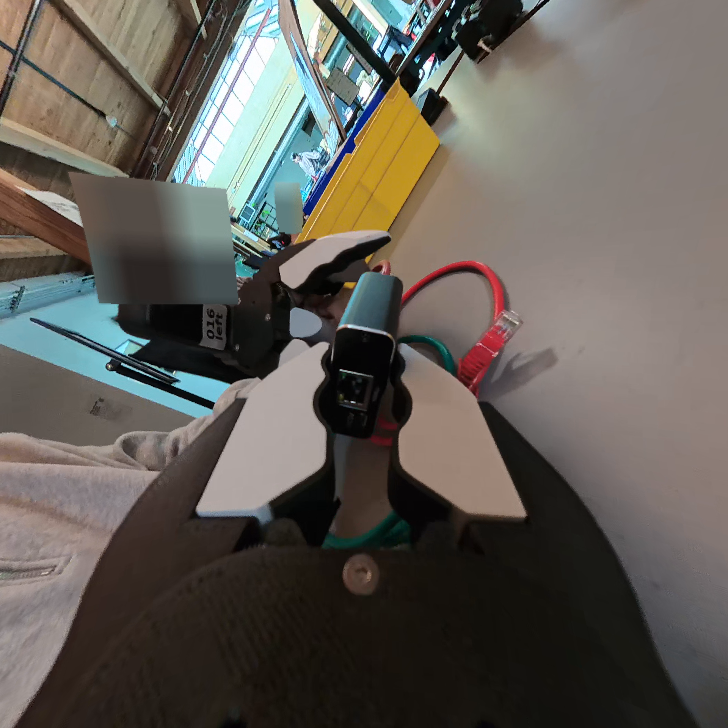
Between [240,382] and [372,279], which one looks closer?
[372,279]

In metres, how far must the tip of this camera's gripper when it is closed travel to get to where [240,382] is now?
0.316

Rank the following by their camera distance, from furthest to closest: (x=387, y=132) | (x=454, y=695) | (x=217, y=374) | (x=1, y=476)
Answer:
1. (x=217, y=374)
2. (x=387, y=132)
3. (x=1, y=476)
4. (x=454, y=695)

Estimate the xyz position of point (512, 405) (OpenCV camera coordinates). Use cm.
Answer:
(7.5, 2.1, 15.5)

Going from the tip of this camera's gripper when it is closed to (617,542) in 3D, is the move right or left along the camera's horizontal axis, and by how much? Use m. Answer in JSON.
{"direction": "right", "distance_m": 0.083}

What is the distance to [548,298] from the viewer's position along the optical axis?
0.552 feet

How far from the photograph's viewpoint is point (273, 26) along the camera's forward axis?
4842 mm

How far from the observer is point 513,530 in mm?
61

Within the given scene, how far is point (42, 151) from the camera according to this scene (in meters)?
3.068

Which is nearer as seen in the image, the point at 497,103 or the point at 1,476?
the point at 1,476

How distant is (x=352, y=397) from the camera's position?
0.117m

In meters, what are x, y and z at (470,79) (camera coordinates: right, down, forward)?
(0.178, -0.475, 0.510)

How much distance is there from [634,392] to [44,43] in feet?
16.712

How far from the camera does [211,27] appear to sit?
4.502 m

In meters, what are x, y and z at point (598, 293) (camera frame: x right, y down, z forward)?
(0.112, -0.034, 0.146)

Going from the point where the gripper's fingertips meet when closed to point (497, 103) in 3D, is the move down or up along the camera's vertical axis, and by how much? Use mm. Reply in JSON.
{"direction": "up", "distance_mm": 303}

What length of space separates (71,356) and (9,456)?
14.578 ft

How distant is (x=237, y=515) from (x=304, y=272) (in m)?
0.193

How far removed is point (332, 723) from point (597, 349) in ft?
0.498

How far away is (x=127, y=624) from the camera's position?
0.047 metres

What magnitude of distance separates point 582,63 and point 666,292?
0.262 metres

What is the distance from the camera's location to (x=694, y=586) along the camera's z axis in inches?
3.26

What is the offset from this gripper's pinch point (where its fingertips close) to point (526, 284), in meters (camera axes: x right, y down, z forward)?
(0.099, -0.041, 0.040)

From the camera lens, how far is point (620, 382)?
12.0cm

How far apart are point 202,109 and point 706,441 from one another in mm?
6802

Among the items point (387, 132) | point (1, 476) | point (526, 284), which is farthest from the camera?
point (387, 132)

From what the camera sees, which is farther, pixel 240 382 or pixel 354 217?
pixel 354 217
